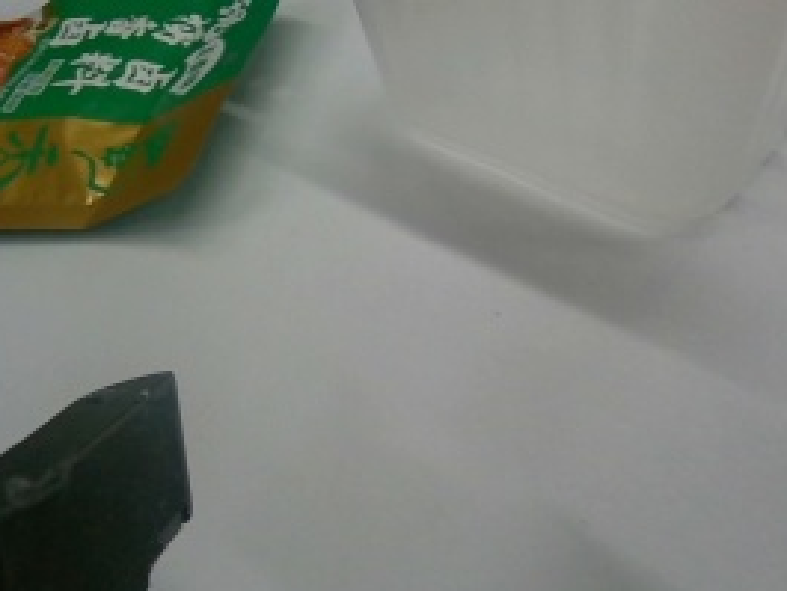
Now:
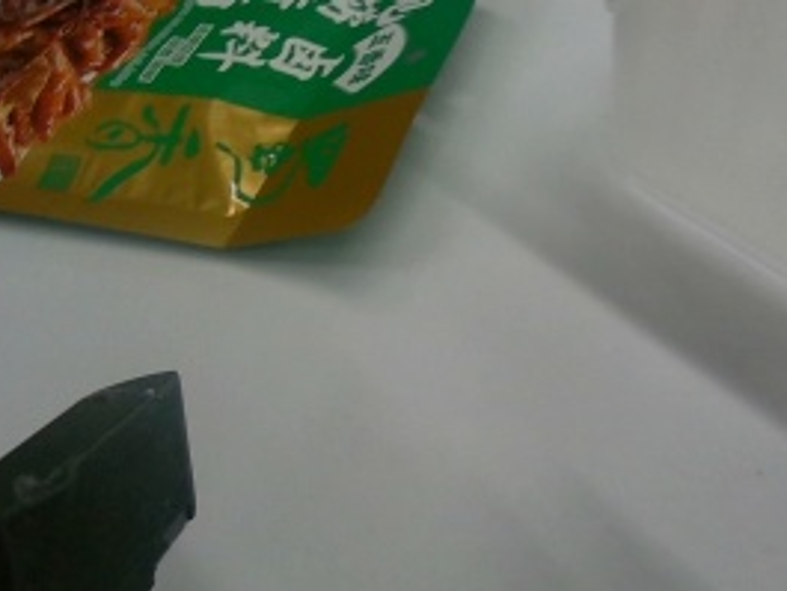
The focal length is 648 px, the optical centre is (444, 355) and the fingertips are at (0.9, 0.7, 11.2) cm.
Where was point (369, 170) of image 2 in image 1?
[189, 146]
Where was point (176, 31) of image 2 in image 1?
[32, 68]
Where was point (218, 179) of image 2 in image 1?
[76, 178]
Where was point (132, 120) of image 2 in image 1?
out of view
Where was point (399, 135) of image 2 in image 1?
[209, 118]
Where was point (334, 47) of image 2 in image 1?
[169, 63]
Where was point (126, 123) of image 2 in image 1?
out of view
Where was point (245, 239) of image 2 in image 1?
[99, 218]
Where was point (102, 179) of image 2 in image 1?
out of view
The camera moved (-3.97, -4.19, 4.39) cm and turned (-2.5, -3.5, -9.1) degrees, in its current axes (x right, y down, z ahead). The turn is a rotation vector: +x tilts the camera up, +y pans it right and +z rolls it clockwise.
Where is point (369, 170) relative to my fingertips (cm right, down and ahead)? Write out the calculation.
Same point in image 1: (189, 146)
Lens distortion: small
Without the rotation = (189, 146) rotated by (2.5, 3.5, 9.1) degrees = (268, 84)
Shift in x = 268 - 369 = -101 px
Pixels from centre = 268 - 444 = -176 px
Depth = (focal length · move right - pixels from centre · move ahead) / shift = (648 · (-3.97) - (-176) · 4.39) / (-101) = (-2572.56 - (-772.64)) / (-101) = -1799.92 / (-101) = 17.8 cm
Right of the camera = (x - centre x) · depth / focal length = (369 - 444) · 17.8 / 648 = -2.1 cm
Down from the camera = (y - centre y) · depth / focal length = (170 - 355) · 17.8 / 648 = -5.1 cm
From the fingertips = (right, down, depth) - fingertips = (-2.1, -5.1, 17.8) - (0.9, 0.7, 11.2) = (-3.0, -5.8, 6.6) cm
Would the fingertips close on that exact spot? no
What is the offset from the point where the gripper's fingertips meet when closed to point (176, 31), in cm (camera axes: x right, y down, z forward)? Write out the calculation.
Same point in image 1: (32, 68)
Lens distortion: small
Without the rotation = (32, 68) rotated by (2.5, 3.5, 9.1) degrees = (128, -14)
Shift in x = 128 - 176 = -48 px
Pixels from centre = 128 - 444 = -316 px
Depth = (focal length · move right - pixels from centre · move ahead) / shift = (648 · (-3.97) - (-316) · 4.39) / (-48) = (-2572.56 - (-1387.24)) / (-48) = -1185.32 / (-48) = 24.7 cm
Right of the camera ≈ -10.3 cm
Down from the camera ≈ -12.6 cm
From the fingertips = (right, down, depth) - fingertips = (-10.3, -12.6, 24.7) - (0.9, 0.7, 11.2) = (-11.2, -13.3, 13.5) cm
Would the fingertips close on that exact spot? no
